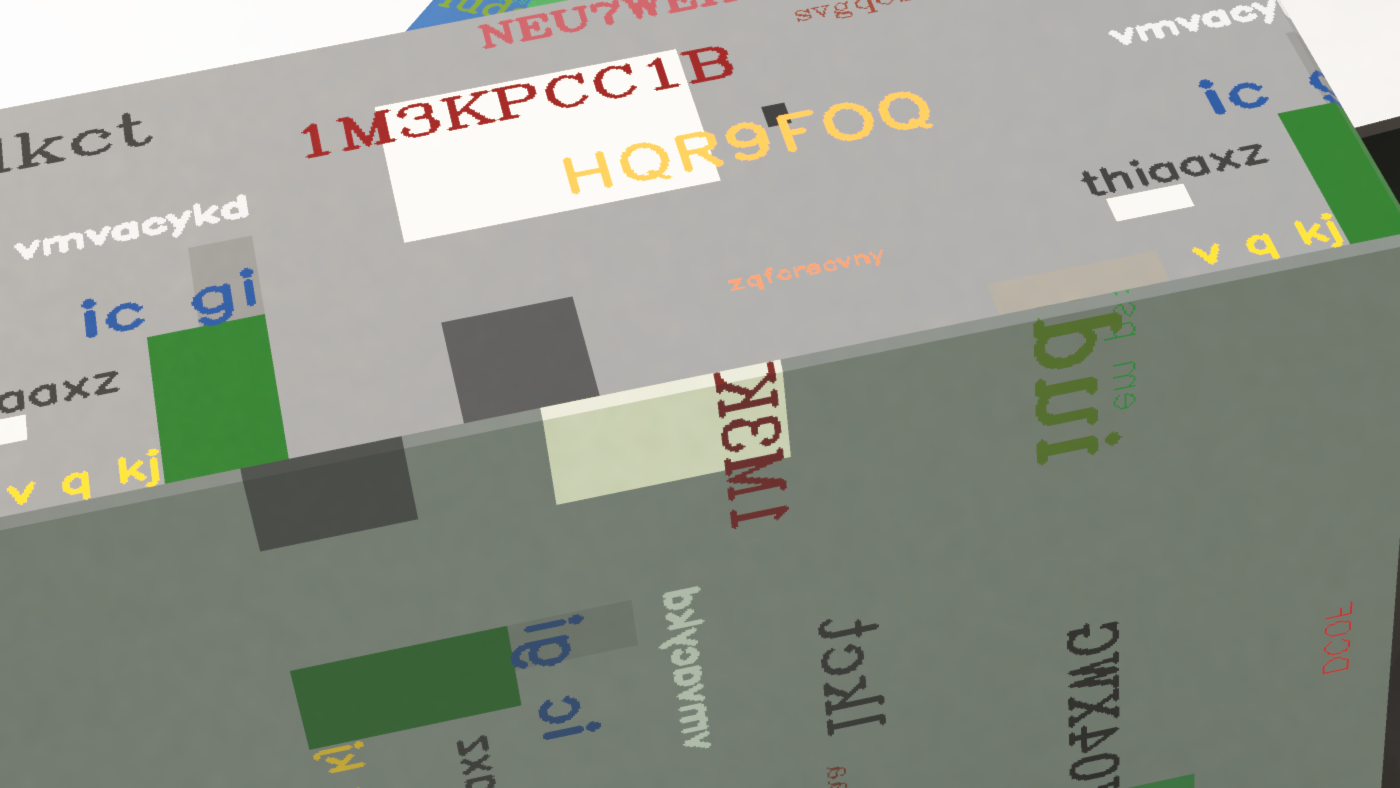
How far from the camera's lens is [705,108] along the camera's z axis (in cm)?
32.7

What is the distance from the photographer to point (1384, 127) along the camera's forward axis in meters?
0.562

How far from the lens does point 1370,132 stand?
56.1cm

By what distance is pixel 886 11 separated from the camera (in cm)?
33.6

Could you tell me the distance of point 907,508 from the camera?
31.3 cm

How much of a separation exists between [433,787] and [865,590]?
4.6 centimetres

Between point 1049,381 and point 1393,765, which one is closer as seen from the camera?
point 1049,381

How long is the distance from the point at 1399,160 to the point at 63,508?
32.6 centimetres

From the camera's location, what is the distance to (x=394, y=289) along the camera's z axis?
0.311 m

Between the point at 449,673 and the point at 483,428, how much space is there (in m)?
0.030

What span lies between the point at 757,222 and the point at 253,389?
0.163ft

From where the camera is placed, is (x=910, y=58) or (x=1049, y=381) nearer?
(x=1049, y=381)

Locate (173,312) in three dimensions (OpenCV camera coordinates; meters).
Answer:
(-0.049, -0.008, 0.311)

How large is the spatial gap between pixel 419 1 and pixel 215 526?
0.433m

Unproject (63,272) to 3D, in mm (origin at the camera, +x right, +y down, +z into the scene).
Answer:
(-60, -11, 317)

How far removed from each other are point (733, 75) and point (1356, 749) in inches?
3.80

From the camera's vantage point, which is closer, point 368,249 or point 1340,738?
point 368,249

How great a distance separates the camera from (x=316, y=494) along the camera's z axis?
11.71 inches

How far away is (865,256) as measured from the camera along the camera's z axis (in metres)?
0.309

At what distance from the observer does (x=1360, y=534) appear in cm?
32.8

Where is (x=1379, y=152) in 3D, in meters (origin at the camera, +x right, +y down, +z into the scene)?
(0.114, -0.041, 0.563)

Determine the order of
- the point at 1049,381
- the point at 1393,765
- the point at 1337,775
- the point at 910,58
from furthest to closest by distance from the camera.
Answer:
the point at 1393,765
the point at 1337,775
the point at 910,58
the point at 1049,381

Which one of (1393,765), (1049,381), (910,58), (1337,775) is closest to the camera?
(1049,381)
